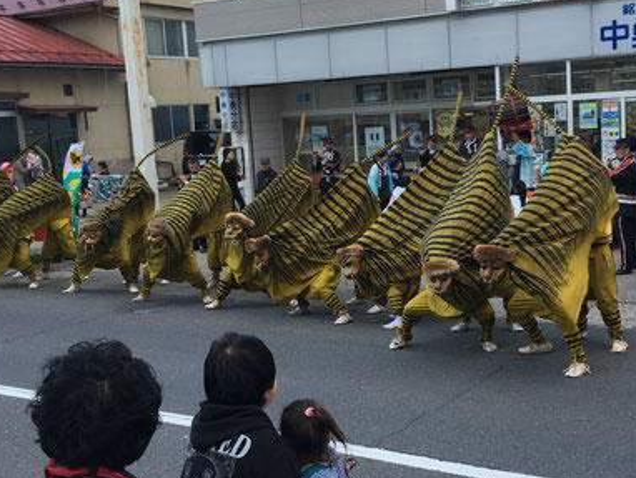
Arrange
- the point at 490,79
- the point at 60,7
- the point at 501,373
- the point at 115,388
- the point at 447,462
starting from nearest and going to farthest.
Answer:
1. the point at 115,388
2. the point at 447,462
3. the point at 501,373
4. the point at 490,79
5. the point at 60,7

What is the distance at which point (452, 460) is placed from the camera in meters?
5.07

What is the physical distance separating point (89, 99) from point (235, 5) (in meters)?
9.45

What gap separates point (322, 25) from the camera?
1601cm

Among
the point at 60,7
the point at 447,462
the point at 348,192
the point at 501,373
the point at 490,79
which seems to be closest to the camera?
the point at 447,462

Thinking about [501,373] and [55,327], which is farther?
[55,327]

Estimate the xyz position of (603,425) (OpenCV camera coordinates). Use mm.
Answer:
(1903, 1246, 5418)

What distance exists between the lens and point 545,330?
821 cm

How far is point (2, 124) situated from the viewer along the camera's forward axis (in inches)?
910

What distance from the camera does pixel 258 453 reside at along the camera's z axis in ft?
8.19

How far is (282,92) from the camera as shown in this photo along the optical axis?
61.0 feet

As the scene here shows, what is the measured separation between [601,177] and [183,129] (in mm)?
22285

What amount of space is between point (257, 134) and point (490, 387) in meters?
12.6

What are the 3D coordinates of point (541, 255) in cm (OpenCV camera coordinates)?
(176, 13, 644)

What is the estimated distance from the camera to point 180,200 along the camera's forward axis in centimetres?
1032

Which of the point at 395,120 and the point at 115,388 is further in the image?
the point at 395,120

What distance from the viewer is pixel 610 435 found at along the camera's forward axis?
17.2 ft

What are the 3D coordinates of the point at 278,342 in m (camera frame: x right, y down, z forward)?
(-0.38, 1.02, 8.33)

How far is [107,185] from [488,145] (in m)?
16.5

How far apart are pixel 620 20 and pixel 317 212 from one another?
6698 mm

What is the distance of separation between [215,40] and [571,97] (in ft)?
25.3

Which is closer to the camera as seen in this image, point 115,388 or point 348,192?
point 115,388

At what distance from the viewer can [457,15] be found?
14.4m
